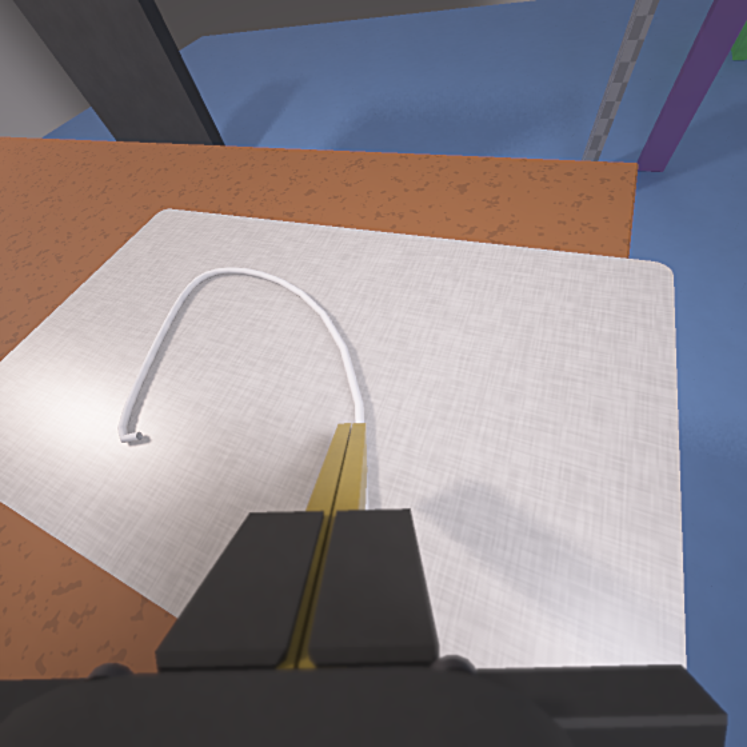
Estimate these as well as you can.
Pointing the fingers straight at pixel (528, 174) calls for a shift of 13.3 centimetres right and 17.3 centimetres up.
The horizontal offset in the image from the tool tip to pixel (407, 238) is 3.4 centimetres right.
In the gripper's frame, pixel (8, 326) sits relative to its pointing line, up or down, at 5.3 centimetres up.
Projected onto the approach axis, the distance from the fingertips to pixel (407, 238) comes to 12.2 centimetres.
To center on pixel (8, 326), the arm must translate left.
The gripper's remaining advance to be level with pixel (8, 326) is 14.0 centimetres.
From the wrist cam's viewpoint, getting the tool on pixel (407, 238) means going up.
